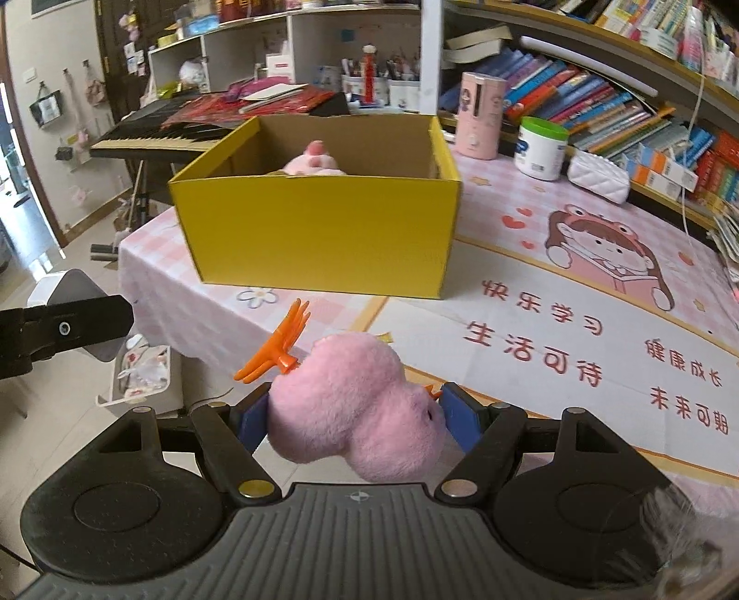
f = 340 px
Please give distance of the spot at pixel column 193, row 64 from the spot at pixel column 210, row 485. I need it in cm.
153.6 centimeters
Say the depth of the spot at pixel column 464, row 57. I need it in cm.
56.3 centimeters
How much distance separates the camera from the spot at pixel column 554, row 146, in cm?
48.4 centimeters
